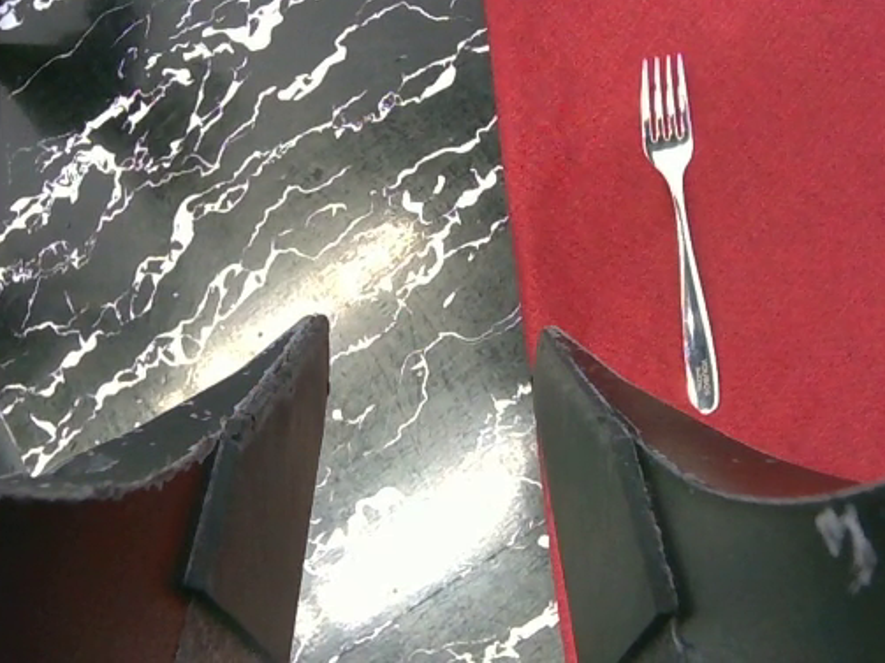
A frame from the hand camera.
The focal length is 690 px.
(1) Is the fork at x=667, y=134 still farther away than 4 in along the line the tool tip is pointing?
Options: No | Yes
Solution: Yes
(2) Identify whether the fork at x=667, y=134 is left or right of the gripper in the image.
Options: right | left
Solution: right
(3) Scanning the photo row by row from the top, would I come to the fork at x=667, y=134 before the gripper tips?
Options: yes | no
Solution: yes
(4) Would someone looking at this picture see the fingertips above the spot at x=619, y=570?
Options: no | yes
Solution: yes
